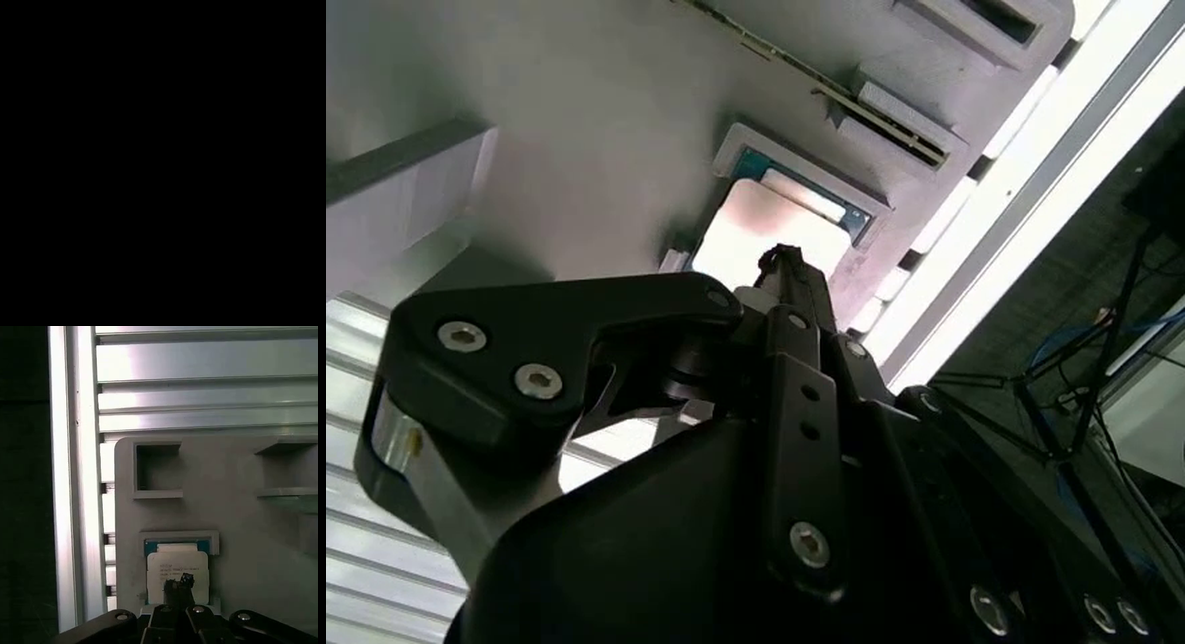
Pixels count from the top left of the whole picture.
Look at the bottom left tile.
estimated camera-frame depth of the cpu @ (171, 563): 18.3cm
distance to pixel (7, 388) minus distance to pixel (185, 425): 84.1cm
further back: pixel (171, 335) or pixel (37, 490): pixel (37, 490)
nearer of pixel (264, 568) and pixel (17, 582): pixel (264, 568)
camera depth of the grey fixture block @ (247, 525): 20.0cm
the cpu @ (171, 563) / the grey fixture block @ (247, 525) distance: 6.6cm
